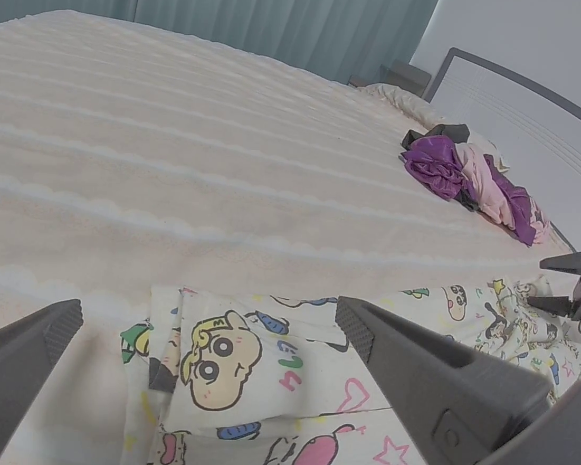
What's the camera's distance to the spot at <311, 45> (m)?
Approx. 1.360 m
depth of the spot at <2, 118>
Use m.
Approx. 0.165 m
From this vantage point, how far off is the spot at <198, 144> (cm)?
Approx. 29.8 cm
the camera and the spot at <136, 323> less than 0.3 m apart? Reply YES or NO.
YES
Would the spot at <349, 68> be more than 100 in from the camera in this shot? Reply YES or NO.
NO
